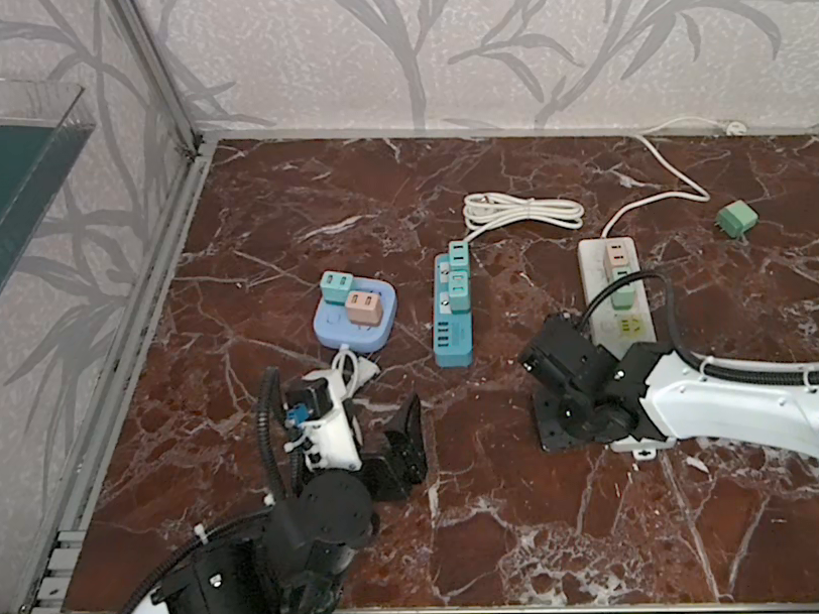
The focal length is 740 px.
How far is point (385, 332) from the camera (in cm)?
99.4
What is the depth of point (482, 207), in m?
1.111
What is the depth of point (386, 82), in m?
1.213
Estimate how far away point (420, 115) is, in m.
1.275
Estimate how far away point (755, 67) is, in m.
1.205
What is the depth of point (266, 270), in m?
1.082
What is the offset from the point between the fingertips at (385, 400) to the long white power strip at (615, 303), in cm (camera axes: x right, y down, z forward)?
27.3, -7.3, 21.3
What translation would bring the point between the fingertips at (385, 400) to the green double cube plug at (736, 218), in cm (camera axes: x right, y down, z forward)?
46.8, -18.6, 32.3
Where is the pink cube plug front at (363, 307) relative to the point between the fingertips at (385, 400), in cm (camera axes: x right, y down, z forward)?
-5.6, -7.6, 16.4
